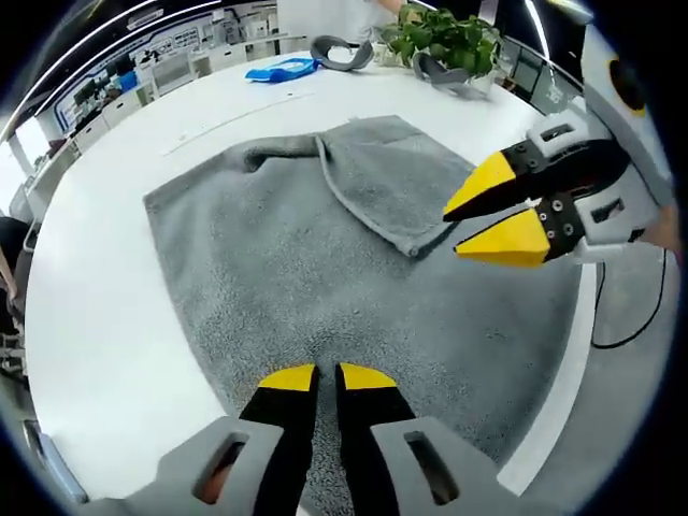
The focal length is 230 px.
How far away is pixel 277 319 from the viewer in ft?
0.426

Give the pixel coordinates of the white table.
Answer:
(97, 281)

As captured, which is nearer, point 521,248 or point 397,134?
point 521,248

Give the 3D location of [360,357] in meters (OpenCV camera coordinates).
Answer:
(0.015, 0.055, 0.122)

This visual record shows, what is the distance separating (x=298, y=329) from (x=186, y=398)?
0.093 m

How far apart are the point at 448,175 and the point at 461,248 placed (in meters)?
0.149

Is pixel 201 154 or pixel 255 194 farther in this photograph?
pixel 201 154

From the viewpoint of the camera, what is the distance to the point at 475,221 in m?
0.179

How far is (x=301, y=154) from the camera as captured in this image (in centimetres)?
20.1

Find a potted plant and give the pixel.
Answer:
(446,38)

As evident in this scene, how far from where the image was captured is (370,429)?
2.16 inches

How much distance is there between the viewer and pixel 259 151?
188mm

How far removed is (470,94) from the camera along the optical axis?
47.0 cm

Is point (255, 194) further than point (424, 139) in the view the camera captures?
No

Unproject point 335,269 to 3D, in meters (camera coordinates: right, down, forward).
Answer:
(0.000, 0.005, 0.148)

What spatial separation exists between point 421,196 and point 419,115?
0.220 meters

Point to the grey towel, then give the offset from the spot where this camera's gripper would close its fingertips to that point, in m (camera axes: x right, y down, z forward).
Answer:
[321,270], offset (-0.006, -0.045, 0.023)

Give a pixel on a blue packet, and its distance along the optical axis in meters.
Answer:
(283,71), 0.360 meters

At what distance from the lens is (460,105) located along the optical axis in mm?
370

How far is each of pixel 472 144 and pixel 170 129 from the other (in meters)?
0.521

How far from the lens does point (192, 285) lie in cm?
13.8
